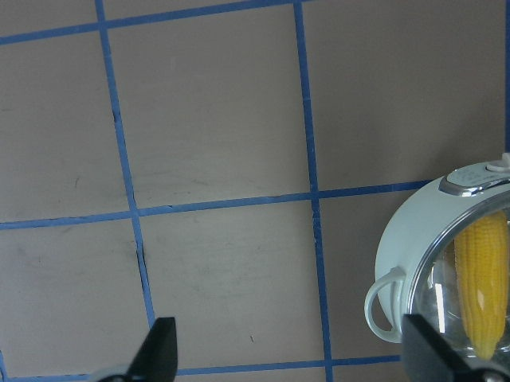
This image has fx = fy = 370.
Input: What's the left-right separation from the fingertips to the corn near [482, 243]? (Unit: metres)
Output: That's 0.22 m right.
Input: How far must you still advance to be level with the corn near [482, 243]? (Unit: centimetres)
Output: Close to 21 cm.
